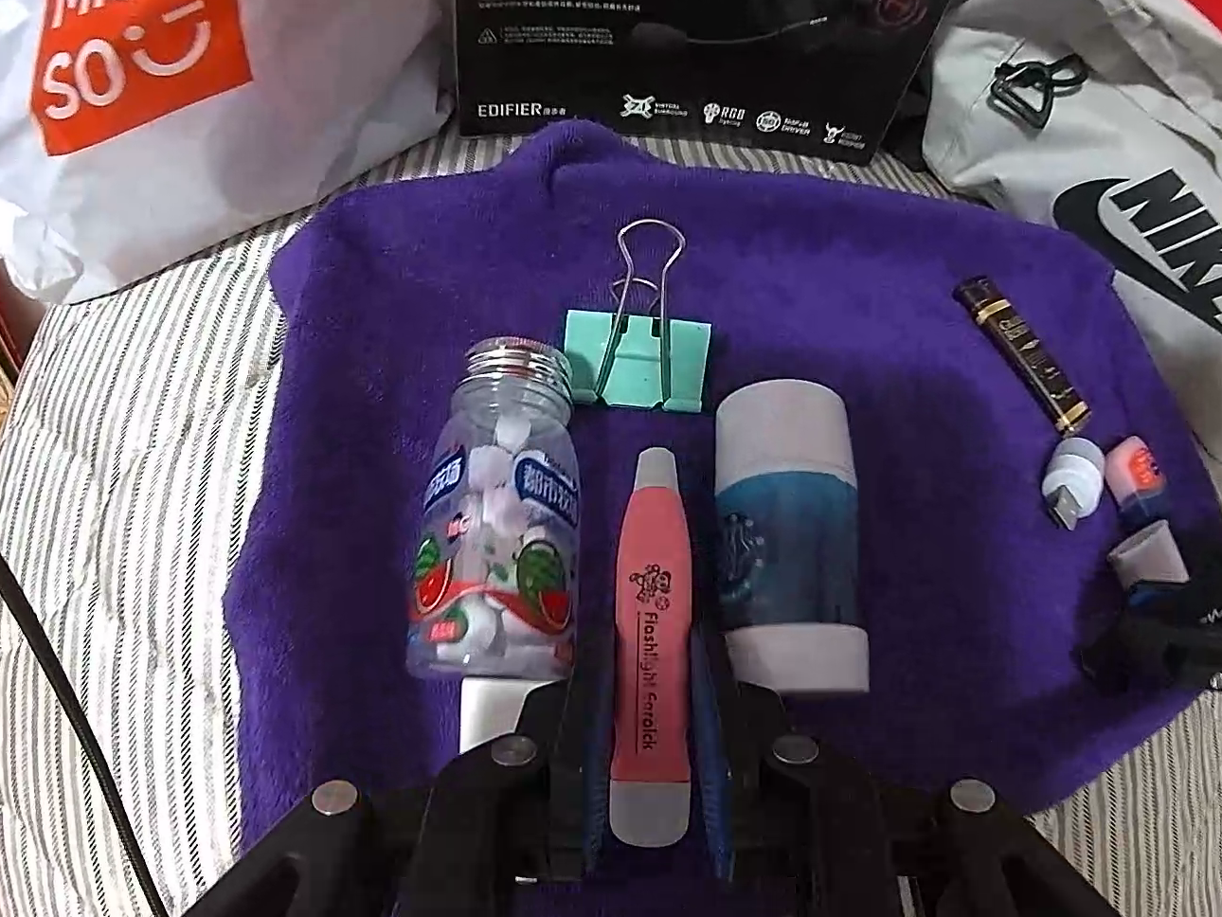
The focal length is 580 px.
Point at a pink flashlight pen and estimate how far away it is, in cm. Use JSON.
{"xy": [650, 762], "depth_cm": 10.9}
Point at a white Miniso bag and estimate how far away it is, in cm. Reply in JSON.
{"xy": [277, 78], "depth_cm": 12.2}
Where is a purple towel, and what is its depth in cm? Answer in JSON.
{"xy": [818, 278], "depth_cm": 20.4}
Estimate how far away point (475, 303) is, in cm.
17.0
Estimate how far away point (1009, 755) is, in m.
0.138
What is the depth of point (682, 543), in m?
0.127
